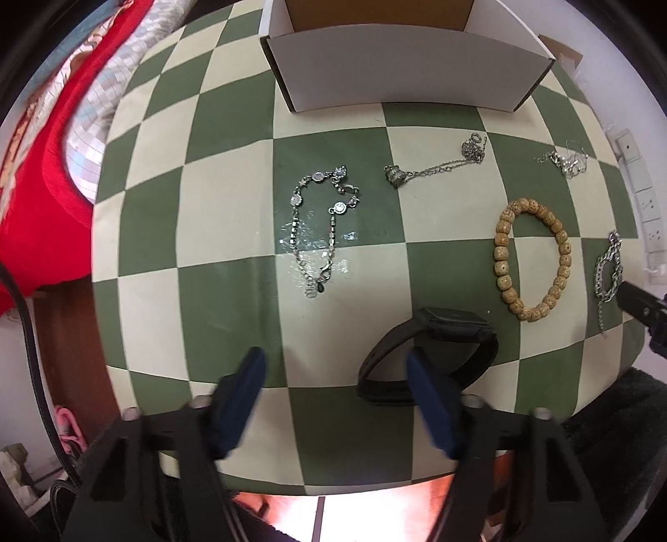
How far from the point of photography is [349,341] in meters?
0.14

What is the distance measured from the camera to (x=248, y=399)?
9.0cm

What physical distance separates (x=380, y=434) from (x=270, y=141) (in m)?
0.20

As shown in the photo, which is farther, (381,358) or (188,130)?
(188,130)

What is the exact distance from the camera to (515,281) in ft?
0.42

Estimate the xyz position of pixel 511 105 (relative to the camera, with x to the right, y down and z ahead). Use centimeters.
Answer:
(13.1, -13.2, 12.1)

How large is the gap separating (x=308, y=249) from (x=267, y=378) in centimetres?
7.9

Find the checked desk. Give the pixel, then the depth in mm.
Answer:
[234, 200], 145 mm

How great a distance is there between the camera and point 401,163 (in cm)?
13.7

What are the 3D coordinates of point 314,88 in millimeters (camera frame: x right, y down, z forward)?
(-13, -118, 121)

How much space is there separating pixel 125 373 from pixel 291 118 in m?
0.24

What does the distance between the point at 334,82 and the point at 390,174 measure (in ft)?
0.22

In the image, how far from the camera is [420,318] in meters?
0.12

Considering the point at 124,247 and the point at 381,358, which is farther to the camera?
the point at 124,247

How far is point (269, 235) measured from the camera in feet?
0.47

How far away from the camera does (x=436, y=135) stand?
13.5cm

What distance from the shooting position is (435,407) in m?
0.08

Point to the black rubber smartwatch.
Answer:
(433, 355)
